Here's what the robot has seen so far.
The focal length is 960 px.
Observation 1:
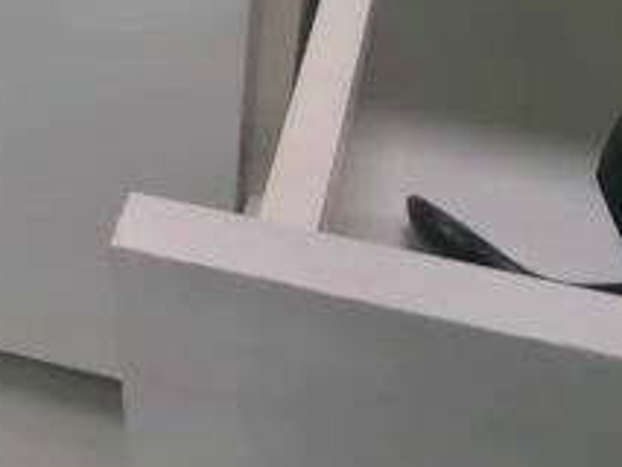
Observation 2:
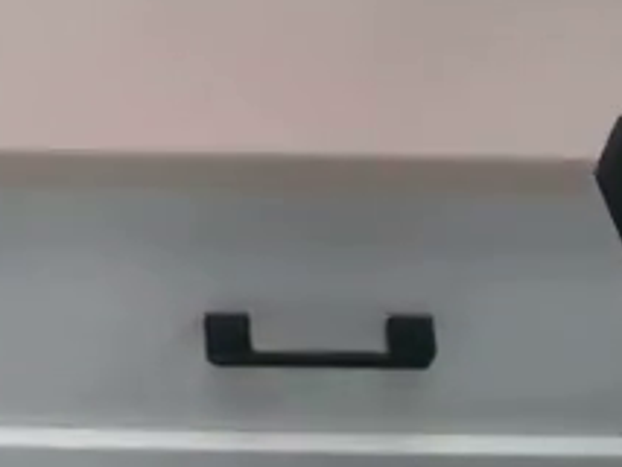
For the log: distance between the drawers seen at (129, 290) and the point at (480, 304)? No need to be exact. 15 cm
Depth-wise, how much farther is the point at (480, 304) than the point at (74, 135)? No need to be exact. 11 cm
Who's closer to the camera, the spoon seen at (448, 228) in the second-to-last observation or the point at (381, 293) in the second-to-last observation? the point at (381, 293) in the second-to-last observation
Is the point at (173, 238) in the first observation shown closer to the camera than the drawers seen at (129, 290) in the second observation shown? yes
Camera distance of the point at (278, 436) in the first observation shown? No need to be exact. 27 cm
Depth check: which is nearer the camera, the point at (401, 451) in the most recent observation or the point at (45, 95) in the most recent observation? the point at (45, 95) in the most recent observation
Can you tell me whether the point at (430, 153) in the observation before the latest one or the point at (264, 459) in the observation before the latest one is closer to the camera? the point at (264, 459) in the observation before the latest one
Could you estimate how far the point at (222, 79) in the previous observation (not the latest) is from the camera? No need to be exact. 44 cm
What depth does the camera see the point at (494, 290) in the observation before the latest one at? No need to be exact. 22 cm
